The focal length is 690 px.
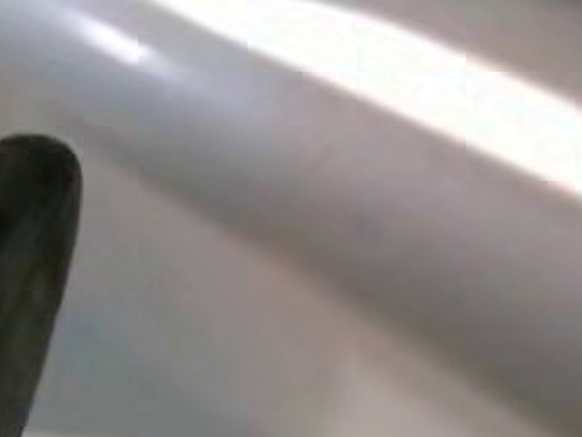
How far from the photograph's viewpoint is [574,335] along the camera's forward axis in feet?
0.323

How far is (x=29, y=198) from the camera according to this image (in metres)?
0.079

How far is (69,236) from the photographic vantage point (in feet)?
0.289

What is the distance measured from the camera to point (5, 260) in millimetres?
71
